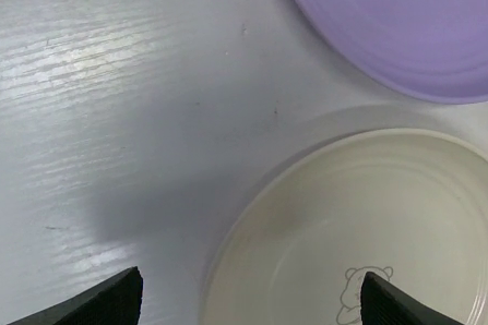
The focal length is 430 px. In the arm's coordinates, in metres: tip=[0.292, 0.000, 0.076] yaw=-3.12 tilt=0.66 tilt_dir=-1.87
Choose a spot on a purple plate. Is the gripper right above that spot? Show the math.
Purple plate: pixel (445, 33)
Going straight down, the gripper lands at: (226, 236)
Gap right in the picture: about 0.110 m
Gap up in the picture: about 0.095 m
Picture right, in the arm's axes = (cos(yaw), sin(yaw)) = (cos(-3.12), sin(-3.12)) = (-1.000, -0.022)
Picture up, in the arm's axes = (-sin(yaw), cos(yaw)) = (0.022, -1.000)
Move = gap right * picture right + gap up * picture up = 0.110 * (-1.000, -0.022) + 0.095 * (0.022, -1.000) = (-0.108, -0.097) m
New position = tip + move = (0.292, 0.000) + (-0.108, -0.097) = (0.184, -0.097) m
Length of the move = sqrt((-0.108)^2 + (-0.097)^2) = 0.145 m
Lined up (within 0.02 m)? 0.145 >= 0.02, so no
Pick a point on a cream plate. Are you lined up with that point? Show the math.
Cream plate: pixel (404, 205)
Going straight down, the gripper lands at: (226, 236)
Gap right in the picture: about 0.098 m
Gap up in the picture: about 0.008 m
Picture right, in the arm's axes = (cos(yaw), sin(yaw)) = (cos(-3.12), sin(-3.12)) = (-1.000, -0.022)
Picture up, in the arm's axes = (-sin(yaw), cos(yaw)) = (0.022, -1.000)
Move = gap right * picture right + gap up * picture up = 0.098 * (-1.000, -0.022) + 0.008 * (0.022, -1.000) = (-0.098, -0.010) m
New position = tip + move = (0.292, 0.000) + (-0.098, -0.010) = (0.194, -0.010) m
Length of the move = sqrt((-0.098)^2 + (-0.010)^2) = 0.099 m
Lined up (within 0.02 m)? 0.099 >= 0.02, so no
